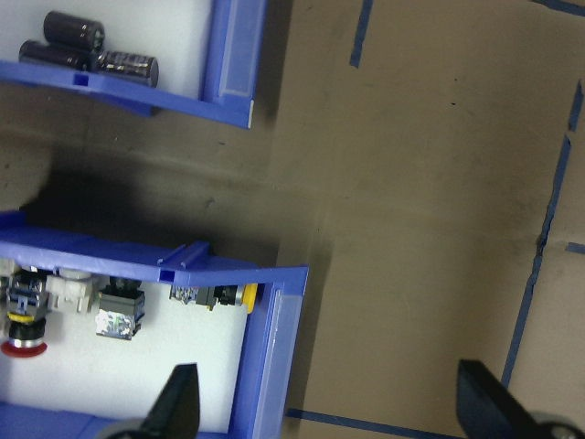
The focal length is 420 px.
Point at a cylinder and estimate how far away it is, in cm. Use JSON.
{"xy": [69, 31], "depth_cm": 37.4}
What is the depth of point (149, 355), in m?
0.43
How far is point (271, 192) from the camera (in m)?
0.44
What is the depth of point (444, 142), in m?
0.44
